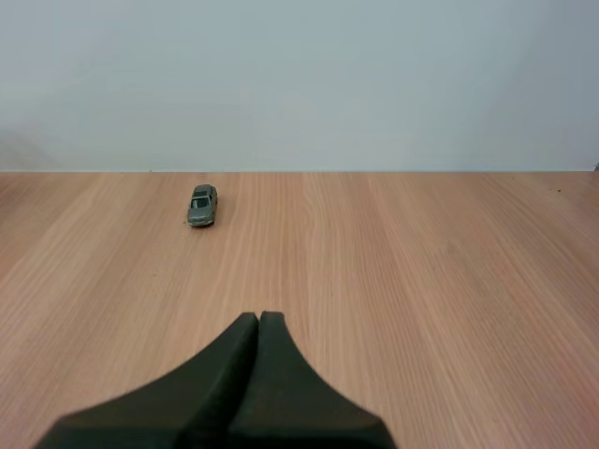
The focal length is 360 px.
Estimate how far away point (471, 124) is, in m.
0.455
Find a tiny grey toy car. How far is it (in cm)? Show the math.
Location: (204, 200)
Edges: (190, 203), (216, 208)
Size in the image = √((216 - 190)² + (208 - 203)²) = 26 px
Actual size ≈ 2.7 cm
Distance from the camera = focal length · actual size / size in the image = 360 · 2.7 / 26 = 37.4 cm
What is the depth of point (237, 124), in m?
0.448
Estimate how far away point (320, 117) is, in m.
0.445
